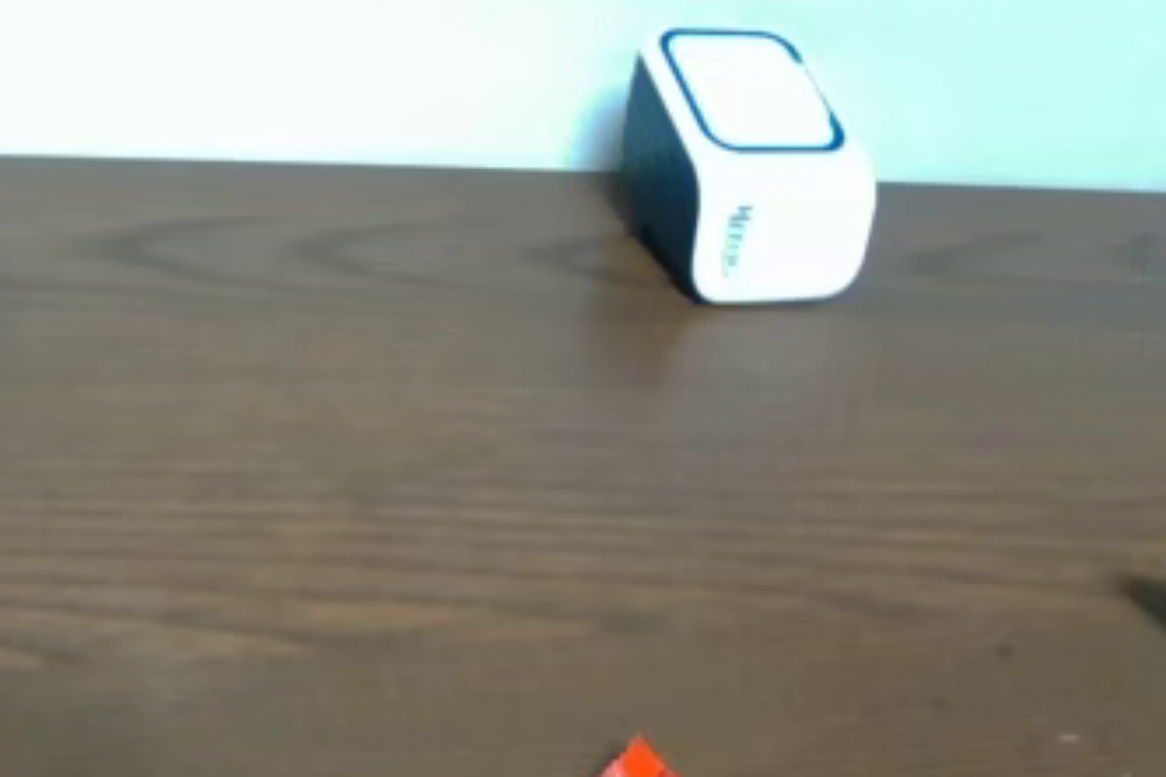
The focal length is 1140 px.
The white barcode scanner at x=751, y=180 sits 48.3 centimetres from the camera.
The white barcode scanner at x=751, y=180 is approximately 11.6 centimetres in width.
